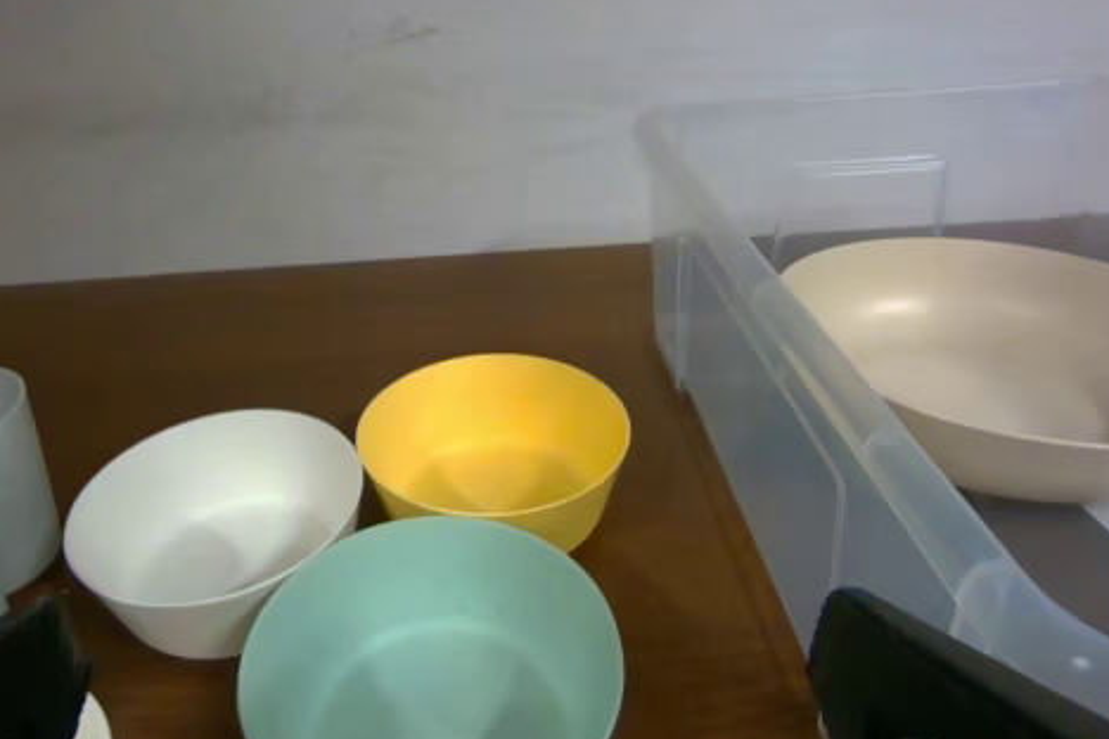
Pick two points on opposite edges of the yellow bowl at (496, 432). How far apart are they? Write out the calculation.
Real span ≈ 11.7 cm
Edge pixels: (362, 417), (618, 467)
Span in the image = √((618 - 362)² + (467 - 417)²) = 261 px
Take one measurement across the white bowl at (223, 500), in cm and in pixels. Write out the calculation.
Real span ≈ 11.6 cm
Edge pixels: (119, 615), (304, 415)
Span in the image = √((304 - 119)² + (615 - 415)²) = 272 px
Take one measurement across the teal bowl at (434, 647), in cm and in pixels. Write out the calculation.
Real span ≈ 11.9 cm
Edge pixels: (245, 651), (619, 651)
Span in the image = 619 - 245 = 374 px
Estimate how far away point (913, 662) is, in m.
0.076
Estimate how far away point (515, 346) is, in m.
0.491
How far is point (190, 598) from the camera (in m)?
0.327
